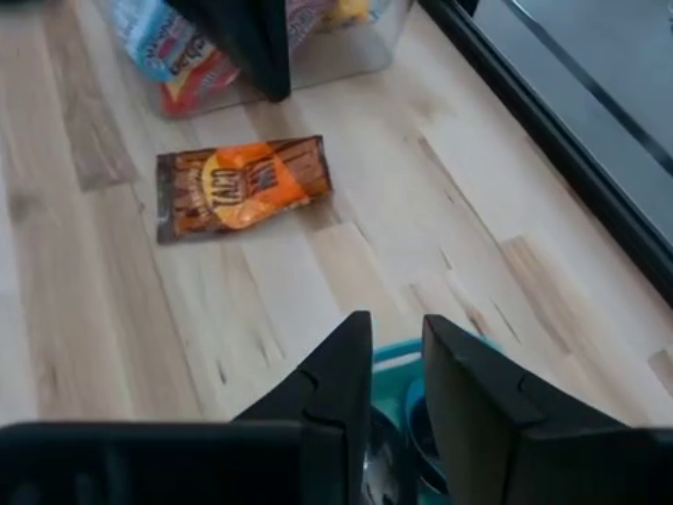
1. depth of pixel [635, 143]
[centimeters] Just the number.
175.9
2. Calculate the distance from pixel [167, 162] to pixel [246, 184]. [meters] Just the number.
0.063
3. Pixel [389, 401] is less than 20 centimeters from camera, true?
no
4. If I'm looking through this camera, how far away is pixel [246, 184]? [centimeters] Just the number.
33.0
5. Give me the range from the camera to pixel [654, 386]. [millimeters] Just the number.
291
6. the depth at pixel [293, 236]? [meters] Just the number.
0.322
